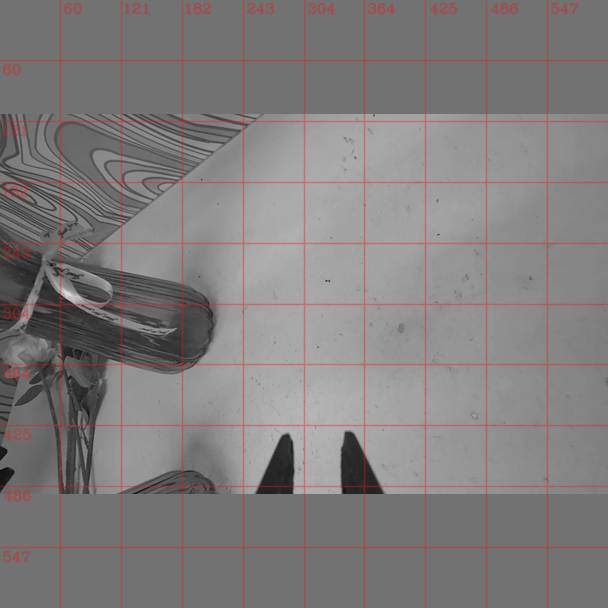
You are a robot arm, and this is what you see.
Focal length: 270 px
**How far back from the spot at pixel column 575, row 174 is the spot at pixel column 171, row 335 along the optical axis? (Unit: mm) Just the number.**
99

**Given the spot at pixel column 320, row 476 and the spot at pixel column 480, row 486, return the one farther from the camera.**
spot at pixel column 320, row 476

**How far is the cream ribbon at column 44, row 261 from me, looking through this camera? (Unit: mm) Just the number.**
221

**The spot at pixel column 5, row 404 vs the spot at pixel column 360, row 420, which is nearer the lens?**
spot at pixel column 360, row 420

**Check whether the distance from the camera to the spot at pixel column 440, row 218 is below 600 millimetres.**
yes

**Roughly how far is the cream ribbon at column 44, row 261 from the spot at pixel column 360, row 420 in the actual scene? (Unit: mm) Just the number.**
281

